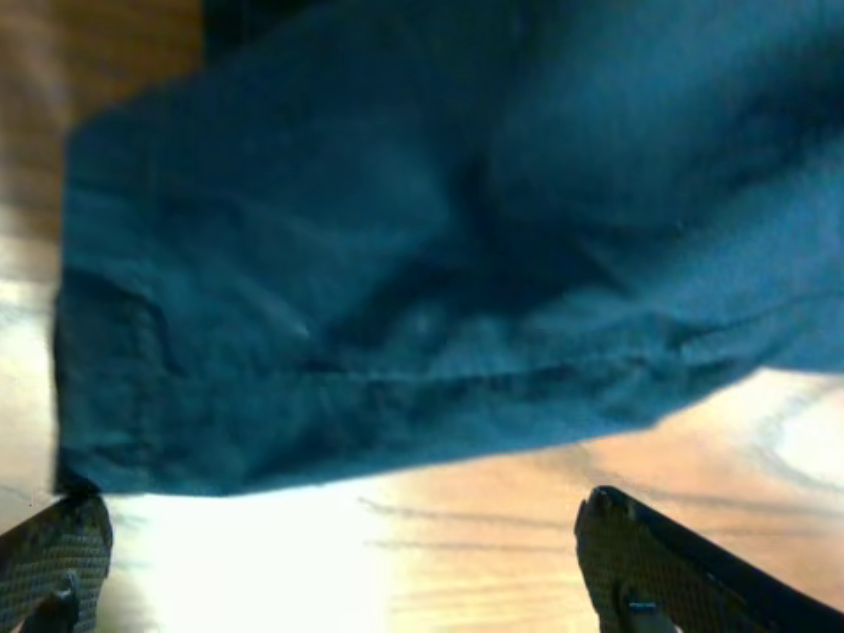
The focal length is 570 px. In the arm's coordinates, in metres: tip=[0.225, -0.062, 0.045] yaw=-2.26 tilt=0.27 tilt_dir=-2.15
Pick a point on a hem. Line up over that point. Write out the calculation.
Hem: at (305, 405)
Where the gripper would land: (282, 357)
Offset right in the picture ≈ 0.006 m
Offset up in the picture ≈ -0.015 m
Picture right, in the arm's axes = (cos(yaw), sin(yaw)) = (cos(-2.26), sin(-2.26)) = (-0.636, -0.772)
Picture up, in the arm's axes = (-sin(yaw), cos(yaw)) = (0.772, -0.636)
Move = offset right × picture right + offset up × picture up = 0.006 × (-0.636, -0.772) + (-0.015) × (0.772, -0.636) = (-0.015, 0.005) m
Goal = tip + move = (0.225, -0.062) + (-0.015, 0.005) = (0.210, -0.057) m
Distance to move = √((-0.015)² + 0.005²) = 0.016 m
Lined up to begin with (within 0.02 m)? 0.016 < 0.02, so yes
